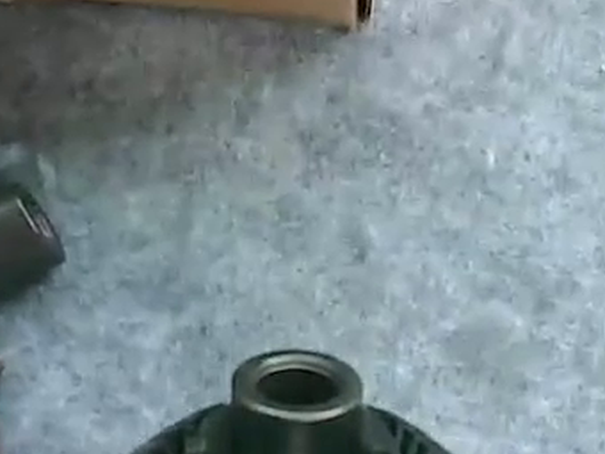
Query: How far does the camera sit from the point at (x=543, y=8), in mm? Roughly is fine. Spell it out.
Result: one hundred eighty millimetres
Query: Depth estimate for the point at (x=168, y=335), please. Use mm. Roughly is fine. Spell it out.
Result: one hundred sixty-three millimetres
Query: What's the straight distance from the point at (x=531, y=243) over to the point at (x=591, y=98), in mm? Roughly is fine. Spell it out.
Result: thirty-six millimetres
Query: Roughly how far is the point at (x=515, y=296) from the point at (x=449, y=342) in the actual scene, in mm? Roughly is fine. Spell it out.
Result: seventeen millimetres
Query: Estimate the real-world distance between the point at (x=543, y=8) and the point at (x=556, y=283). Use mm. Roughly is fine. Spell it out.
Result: sixty-three millimetres
